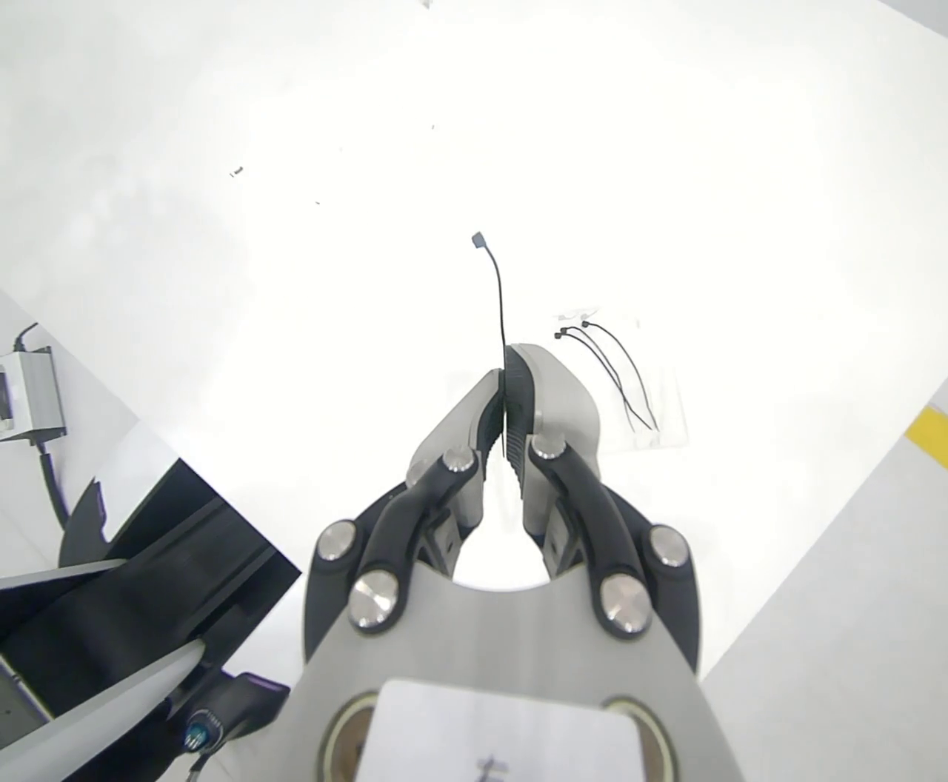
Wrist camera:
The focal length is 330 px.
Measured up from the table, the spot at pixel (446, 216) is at 0.0 cm.
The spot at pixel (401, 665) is 19.6 cm above the table.
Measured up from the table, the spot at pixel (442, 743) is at 20.4 cm.
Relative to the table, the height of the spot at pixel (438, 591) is 18.7 cm.
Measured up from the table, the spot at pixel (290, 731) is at 20.2 cm.
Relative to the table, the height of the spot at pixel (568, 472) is 16.6 cm.
